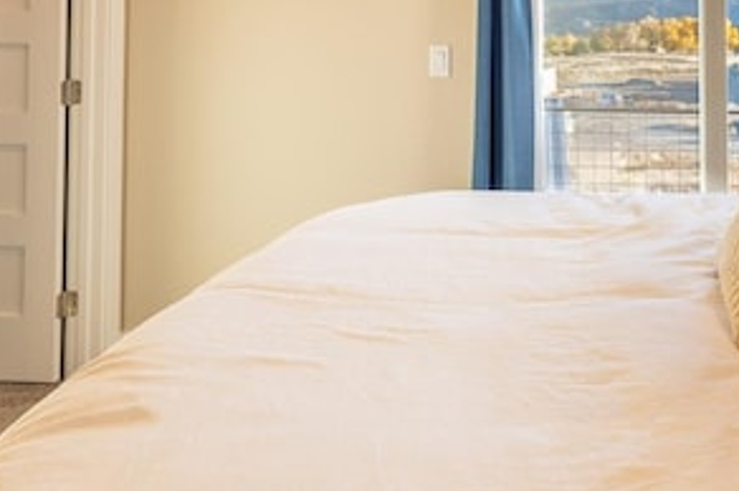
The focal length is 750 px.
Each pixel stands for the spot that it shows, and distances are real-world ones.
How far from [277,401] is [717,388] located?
43 centimetres

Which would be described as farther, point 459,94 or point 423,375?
point 459,94

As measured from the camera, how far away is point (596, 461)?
2.05 ft

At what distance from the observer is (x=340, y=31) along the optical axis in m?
2.79

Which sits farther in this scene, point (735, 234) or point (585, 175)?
point (585, 175)

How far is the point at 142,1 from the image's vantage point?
284 centimetres

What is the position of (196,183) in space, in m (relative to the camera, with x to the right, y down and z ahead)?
(-0.66, -0.25, 2.92)

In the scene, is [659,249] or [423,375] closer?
[423,375]

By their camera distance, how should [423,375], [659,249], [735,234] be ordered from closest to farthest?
[423,375] → [735,234] → [659,249]

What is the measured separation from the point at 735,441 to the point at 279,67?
2435mm

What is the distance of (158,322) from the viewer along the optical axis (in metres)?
0.97

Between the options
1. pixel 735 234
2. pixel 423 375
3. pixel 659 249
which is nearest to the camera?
pixel 423 375

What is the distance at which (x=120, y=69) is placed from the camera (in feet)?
9.25

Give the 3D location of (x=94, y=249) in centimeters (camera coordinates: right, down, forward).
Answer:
(-101, 0, 286)

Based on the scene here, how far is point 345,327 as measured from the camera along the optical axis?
3.09 feet

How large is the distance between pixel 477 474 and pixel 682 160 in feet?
8.46

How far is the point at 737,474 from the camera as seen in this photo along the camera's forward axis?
23.5 inches

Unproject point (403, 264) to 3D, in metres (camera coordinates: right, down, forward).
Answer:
(0.06, 0.03, 1.24)

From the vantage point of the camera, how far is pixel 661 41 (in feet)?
9.20

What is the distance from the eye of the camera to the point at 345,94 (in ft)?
9.27

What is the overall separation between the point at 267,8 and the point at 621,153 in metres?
1.48

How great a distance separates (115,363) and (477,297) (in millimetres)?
487

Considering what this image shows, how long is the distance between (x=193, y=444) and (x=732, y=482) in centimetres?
43
